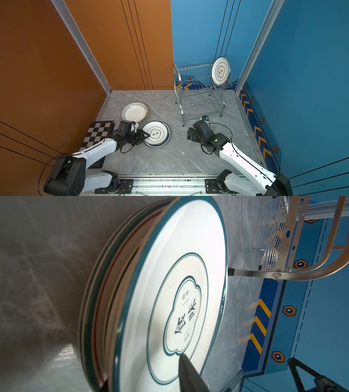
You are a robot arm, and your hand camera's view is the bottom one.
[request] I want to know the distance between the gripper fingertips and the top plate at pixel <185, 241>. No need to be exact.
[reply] roughly 3 inches
